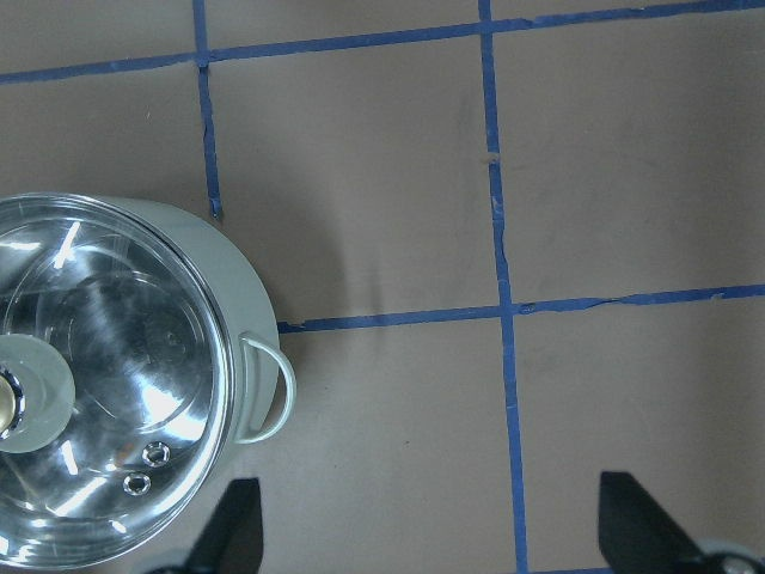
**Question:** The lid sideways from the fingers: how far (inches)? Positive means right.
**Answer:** -9.5

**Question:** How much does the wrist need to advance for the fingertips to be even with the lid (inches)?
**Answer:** 11.7

